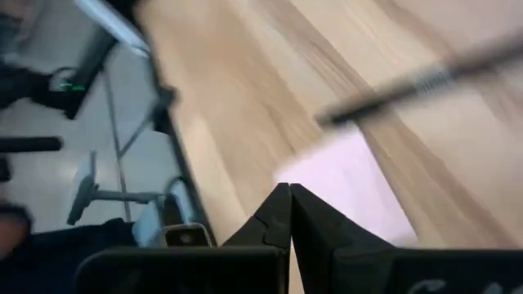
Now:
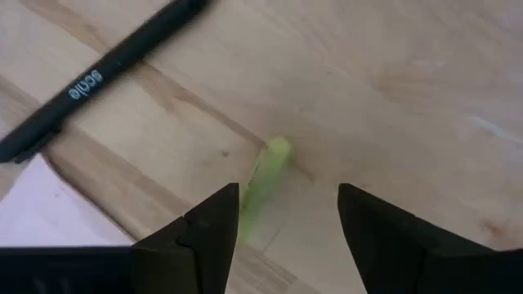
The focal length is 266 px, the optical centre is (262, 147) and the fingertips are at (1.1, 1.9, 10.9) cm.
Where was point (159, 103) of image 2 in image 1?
[493, 109]
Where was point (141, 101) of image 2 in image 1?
[471, 106]
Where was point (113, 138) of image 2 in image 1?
[427, 129]
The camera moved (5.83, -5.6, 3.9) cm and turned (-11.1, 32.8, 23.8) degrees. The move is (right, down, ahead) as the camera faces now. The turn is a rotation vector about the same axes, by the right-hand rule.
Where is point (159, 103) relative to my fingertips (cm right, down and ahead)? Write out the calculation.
In image 1: (493, 109)
Lens distortion: small
Corrected for the turn = (493, 109) rotated by (11.1, -32.8, -23.8) degrees = (274, 22)
Disparity in x = 274 - 159 = 115 px
Pixels from centre = 274 - 262 = 12 px
Depth = (focal length * move right - pixels from centre * move ahead) / disparity = (266 * 5.83 - 12 * 3.9) / 115 = (1550.78 - 46.8) / 115 = 1503.98 / 115 = 13.1 cm
Right of the camera = (x - centre x) * depth / focal length = (159 - 262) * 13.1 / 266 = -5.1 cm
Down from the camera = (y - centre y) * depth / focal length = (103 - 147) * 13.1 / 266 = -2.2 cm
From the fingertips = (right, down, depth) - fingertips = (-5.1, -2.2, 13.1) - (1.1, 1.9, 10.9) = (-6.2, -4.1, 2.2) cm
Between the fingers? no
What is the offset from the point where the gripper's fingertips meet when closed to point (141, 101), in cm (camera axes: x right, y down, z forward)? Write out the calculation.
In image 1: (471, 106)
Lens distortion: small
Corrected for the turn = (471, 106) rotated by (11.1, -32.8, -23.8) degrees = (259, 23)
Disparity in x = 259 - 141 = 118 px
Pixels from centre = 259 - 262 = -3 px
Depth = (focal length * move right - pixels from centre * move ahead) / disparity = (266 * 5.83 - (-3) * 3.9) / 118 = (1550.78 - (-11.7)) / 118 = 1562.48 / 118 = 13.2 cm
Right of the camera = (x - centre x) * depth / focal length = (141 - 262) * 13.2 / 266 = -6.0 cm
Down from the camera = (y - centre y) * depth / focal length = (101 - 147) * 13.2 / 266 = -2.3 cm
From the fingertips = (right, down, depth) - fingertips = (-6.0, -2.3, 13.2) - (1.1, 1.9, 10.9) = (-7.1, -4.2, 2.3) cm
Between the fingers? no
